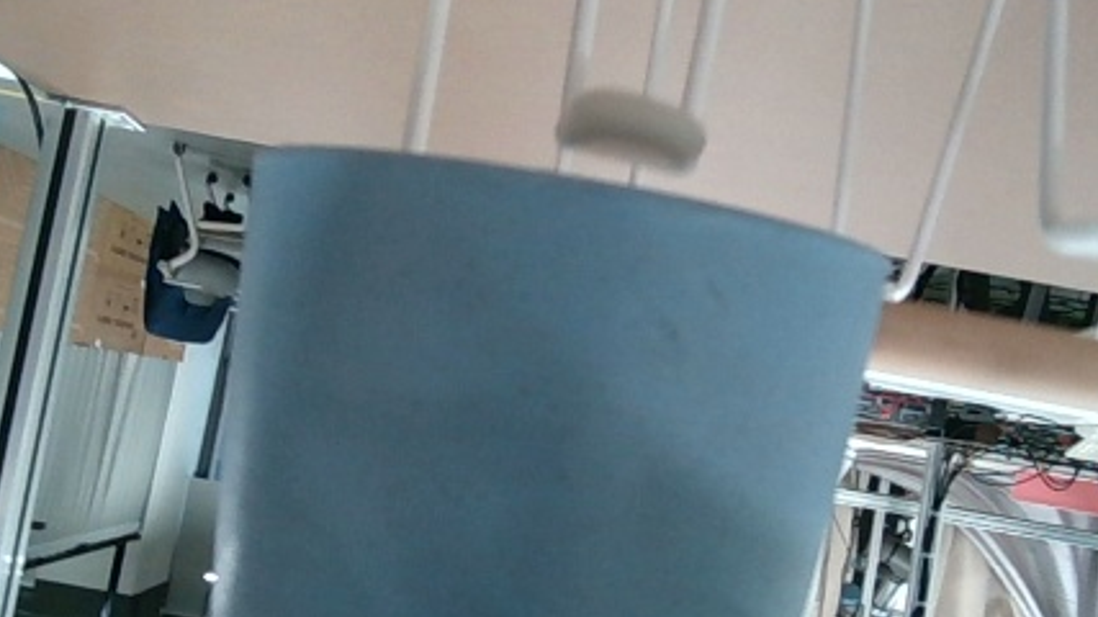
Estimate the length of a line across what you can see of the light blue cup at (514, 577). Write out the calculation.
True size ≈ 6.0 cm
Edges: (221, 545), (801, 610)
Apparent size = √((801 - 221)² + (610 - 545)²) = 584 px
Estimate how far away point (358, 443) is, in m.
0.089
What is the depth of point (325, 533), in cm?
9.1
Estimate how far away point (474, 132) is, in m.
0.722
